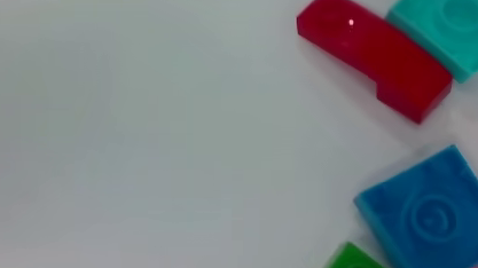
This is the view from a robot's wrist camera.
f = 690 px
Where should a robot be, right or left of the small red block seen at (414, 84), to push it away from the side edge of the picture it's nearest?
right
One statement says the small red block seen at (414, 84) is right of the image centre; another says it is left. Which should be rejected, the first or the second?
the second
